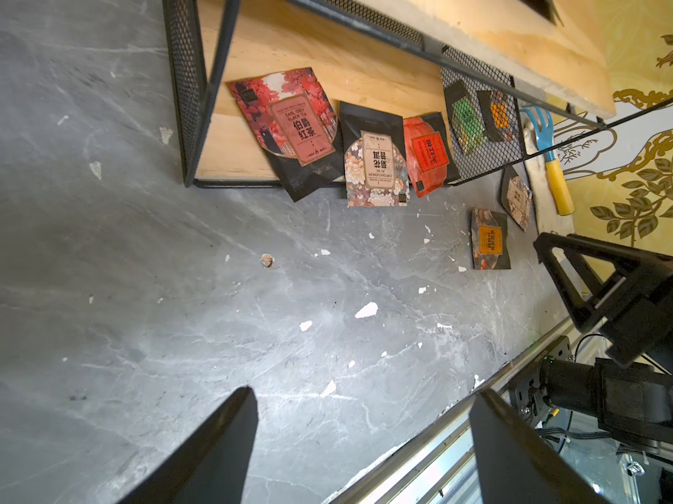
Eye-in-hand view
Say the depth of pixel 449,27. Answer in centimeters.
9.3 cm from the camera.

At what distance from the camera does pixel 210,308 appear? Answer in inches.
About 7.9 in.

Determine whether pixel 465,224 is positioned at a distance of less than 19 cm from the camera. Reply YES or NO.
NO.

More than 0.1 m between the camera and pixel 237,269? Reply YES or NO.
YES.

